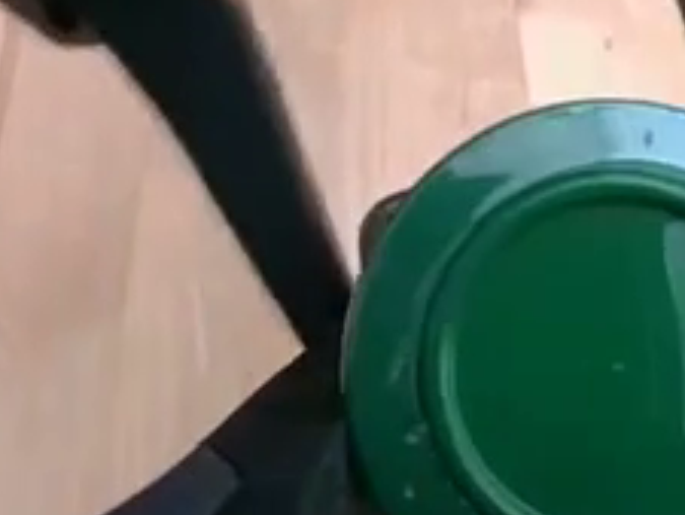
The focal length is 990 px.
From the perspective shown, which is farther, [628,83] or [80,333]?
[628,83]

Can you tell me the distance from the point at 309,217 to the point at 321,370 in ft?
0.092

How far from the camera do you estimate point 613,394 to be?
3.03 inches

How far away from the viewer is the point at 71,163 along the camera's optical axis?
347 millimetres

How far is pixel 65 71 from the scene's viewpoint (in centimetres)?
36.5

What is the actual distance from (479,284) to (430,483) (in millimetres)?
16

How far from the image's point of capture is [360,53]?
38.2 cm

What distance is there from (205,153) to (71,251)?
0.748ft

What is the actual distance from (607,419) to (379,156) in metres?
0.287

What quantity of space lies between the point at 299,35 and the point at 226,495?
0.330 m

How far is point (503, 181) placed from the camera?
7.9 centimetres

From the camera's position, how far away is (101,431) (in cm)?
30.6

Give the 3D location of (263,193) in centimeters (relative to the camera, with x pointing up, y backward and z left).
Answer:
(0.7, -11.5, 0.9)

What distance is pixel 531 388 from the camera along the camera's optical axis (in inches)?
3.07

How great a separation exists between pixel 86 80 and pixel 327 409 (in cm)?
30.4

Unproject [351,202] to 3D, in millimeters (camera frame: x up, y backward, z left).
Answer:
(19, -349, -4)

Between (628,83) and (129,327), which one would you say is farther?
(628,83)

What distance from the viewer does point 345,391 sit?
82 mm

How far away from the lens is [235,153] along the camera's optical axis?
0.377ft

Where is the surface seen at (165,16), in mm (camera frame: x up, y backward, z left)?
(27, -113, 19)
